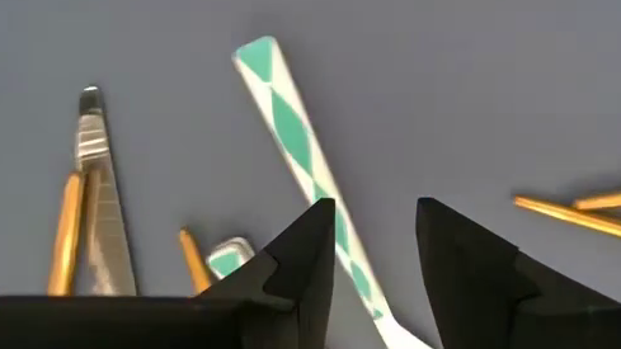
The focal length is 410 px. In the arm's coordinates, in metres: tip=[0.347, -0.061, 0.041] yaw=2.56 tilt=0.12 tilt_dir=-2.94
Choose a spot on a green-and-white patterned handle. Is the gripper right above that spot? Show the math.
Green-and-white patterned handle: pixel (295, 151)
Going straight down, the gripper lands at: (351, 156)
Offset right in the image: about -0.021 m
Offset up in the image: about 0.003 m
Image right, in the arm's axes = (cos(yaw), sin(yaw)) = (cos(2.56), sin(2.56)) = (-0.836, 0.549)
Image up, in the arm's axes = (-sin(yaw), cos(yaw)) = (-0.549, -0.836)
Move = offset right * image right + offset up * image up = -0.021 * (-0.836, 0.549) + 0.003 * (-0.549, -0.836) = (0.016, -0.014) m
Target = tip + move = (0.347, -0.061) + (0.016, -0.014) = (0.363, -0.075) m
Length of the move = sqrt(0.016^2 + (-0.014)^2) = 0.021 m
Lined up (within 0.02 m)? 0.021 >= 0.02, so no
